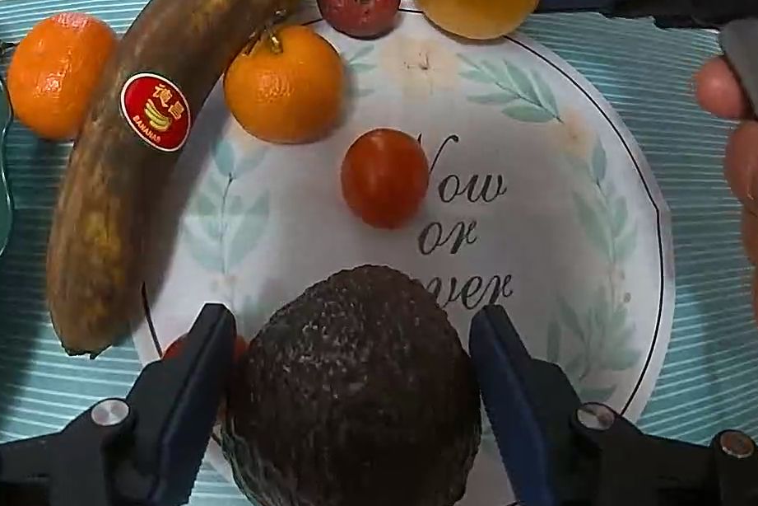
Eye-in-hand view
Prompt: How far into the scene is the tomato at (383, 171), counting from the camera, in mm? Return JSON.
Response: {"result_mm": 150}

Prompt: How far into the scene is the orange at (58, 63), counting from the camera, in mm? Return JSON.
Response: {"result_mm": 143}

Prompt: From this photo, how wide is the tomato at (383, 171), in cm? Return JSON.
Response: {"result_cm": 2.7}

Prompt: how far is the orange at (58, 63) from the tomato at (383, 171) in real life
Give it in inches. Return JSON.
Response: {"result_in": 4.4}

